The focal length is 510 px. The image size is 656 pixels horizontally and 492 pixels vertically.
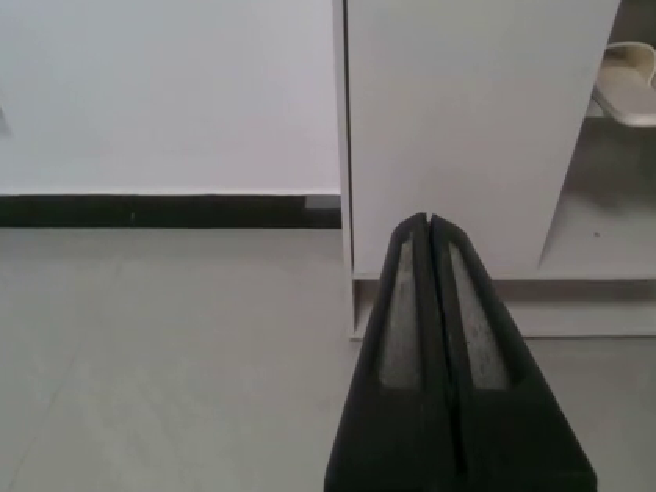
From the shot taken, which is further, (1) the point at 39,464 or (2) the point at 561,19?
(1) the point at 39,464

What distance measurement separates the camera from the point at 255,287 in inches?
33.54

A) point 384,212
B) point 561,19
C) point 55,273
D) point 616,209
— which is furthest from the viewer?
point 55,273

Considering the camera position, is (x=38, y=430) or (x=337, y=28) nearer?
(x=337, y=28)

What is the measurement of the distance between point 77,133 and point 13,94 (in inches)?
3.73

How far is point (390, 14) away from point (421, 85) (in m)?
0.071

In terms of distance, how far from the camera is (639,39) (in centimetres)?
68.6

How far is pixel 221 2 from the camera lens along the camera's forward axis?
707mm

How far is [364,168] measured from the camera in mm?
543

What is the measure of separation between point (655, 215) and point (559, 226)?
0.157m

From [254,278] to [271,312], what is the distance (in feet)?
0.263

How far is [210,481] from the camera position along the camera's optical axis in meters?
0.635

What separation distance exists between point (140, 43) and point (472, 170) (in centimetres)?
50.6

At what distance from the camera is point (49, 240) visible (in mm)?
959

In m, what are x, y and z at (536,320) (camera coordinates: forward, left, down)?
(0.741, -0.311, 0.112)

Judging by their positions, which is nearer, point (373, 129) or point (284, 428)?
point (373, 129)

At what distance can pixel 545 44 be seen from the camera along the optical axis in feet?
1.474

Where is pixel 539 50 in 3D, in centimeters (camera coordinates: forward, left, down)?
(45.4, -19.2, -17.8)

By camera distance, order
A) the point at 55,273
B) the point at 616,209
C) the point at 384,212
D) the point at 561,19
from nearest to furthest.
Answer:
the point at 561,19 → the point at 384,212 → the point at 616,209 → the point at 55,273

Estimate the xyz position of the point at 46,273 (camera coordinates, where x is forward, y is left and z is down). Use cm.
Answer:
(90.4, 46.1, 4.6)

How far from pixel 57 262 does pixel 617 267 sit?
88.2 centimetres

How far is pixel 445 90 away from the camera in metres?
0.483

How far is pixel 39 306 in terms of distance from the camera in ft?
2.808
